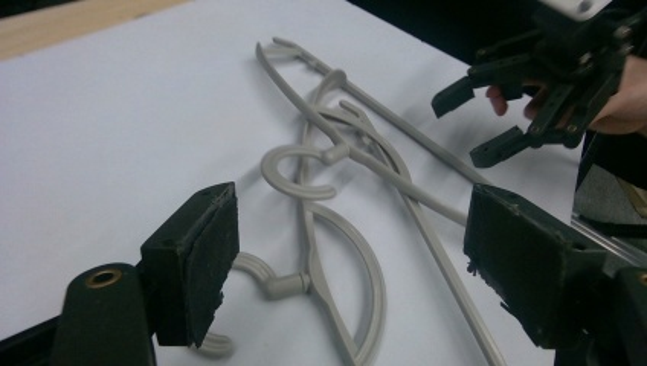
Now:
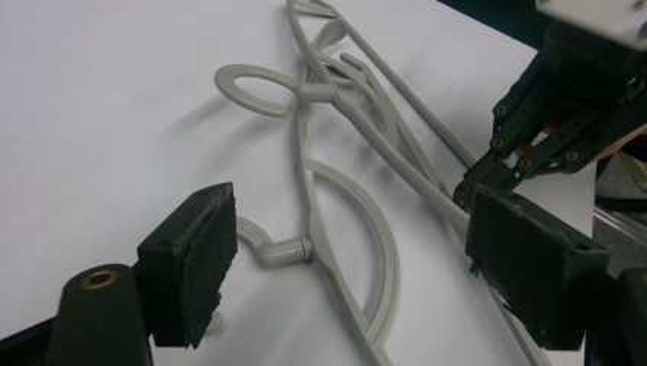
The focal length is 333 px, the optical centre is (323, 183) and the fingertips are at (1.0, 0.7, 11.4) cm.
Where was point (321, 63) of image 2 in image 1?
[319, 115]
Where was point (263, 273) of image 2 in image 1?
[268, 304]
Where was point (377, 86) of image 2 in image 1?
[373, 126]
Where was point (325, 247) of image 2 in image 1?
[321, 280]
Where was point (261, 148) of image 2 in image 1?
[267, 191]
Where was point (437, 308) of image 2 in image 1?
[417, 336]
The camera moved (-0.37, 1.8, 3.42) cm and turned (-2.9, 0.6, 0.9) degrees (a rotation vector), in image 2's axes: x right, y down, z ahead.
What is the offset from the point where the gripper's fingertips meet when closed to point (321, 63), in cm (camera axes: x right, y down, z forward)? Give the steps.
Same point in image 1: (319, 115)
Lens distortion: small
With the camera's turn undone = (319, 115) rotated by (2.9, -0.6, -0.9) degrees = (314, 97)
Parallax in y = 97 − 63 = 34 px
Pixels from centre = 97 − 183 = -86 px
Depth = (focal length × move down − pixels from centre × move ahead) / parallax = (333 × 1.8 − (-86) × 3.42) / 34 = (599.4 − (-294.12)) / 34 = 893.52 / 34 = 26.3 cm
Right of the camera = (x − centre x) × depth / focal length = (321 − 323) × 26.3 / 333 = -0.2 cm
Down from the camera = (y − centre y) × depth / focal length = (63 − 183) × 26.3 / 333 = -9.5 cm
From the fingertips = (right, down, depth) − fingertips = (-0.2, -9.5, 26.3) − (1.0, 0.7, 11.4) = (-1.2, -10.2, 14.9) cm
Between the fingers? no
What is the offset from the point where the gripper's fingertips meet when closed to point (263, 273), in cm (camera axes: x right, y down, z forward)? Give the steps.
Same point in image 1: (268, 304)
Lens distortion: small
With the camera's turn undone = (268, 304) rotated by (2.9, -0.6, -0.9) degrees = (267, 286)
Parallax in y = 286 − 273 = 13 px
Pixels from centre = 286 − 183 = 103 px
Depth = (focal length × move down − pixels from centre × move ahead) / parallax = (333 × 1.8 − 103 × 3.42) / 13 = (599.4 − 352.26) / 13 = 247.14 / 13 = 19.0 cm
Right of the camera = (x − centre x) × depth / focal length = (263 − 323) × 19.0 / 333 = -3.4 cm
Down from the camera = (y − centre y) × depth / focal length = (273 − 183) × 19.0 / 333 = 5.1 cm
From the fingertips = (right, down, depth) − fingertips = (-3.4, 5.1, 19.0) − (1.0, 0.7, 11.4) = (-4.4, 4.4, 7.6) cm
Between the fingers? no
